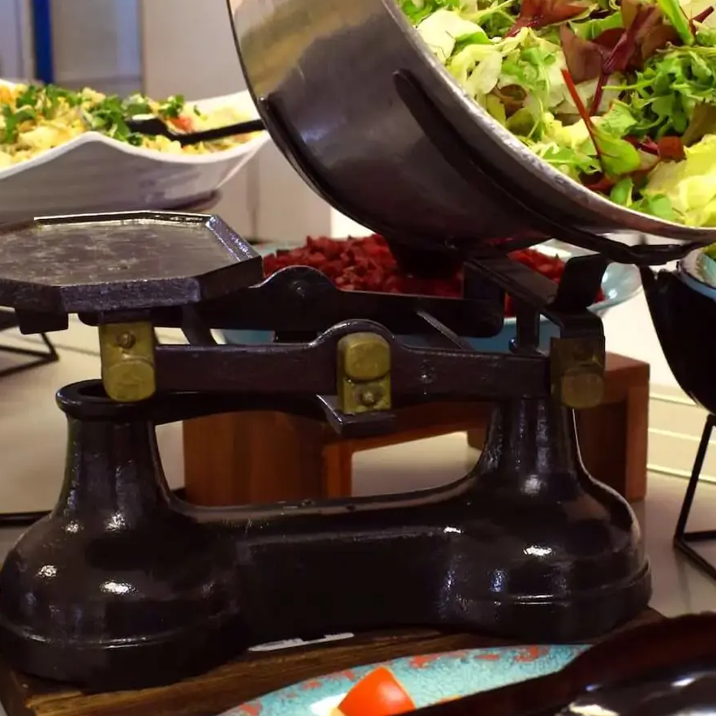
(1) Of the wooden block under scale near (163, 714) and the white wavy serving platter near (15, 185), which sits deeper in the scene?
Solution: The white wavy serving platter, I'd say.
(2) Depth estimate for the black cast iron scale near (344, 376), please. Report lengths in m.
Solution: It's roughly 0.864 m from the lens.
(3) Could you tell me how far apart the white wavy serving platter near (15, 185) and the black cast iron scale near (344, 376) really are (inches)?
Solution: Roughly 16.5 in in a straight line.
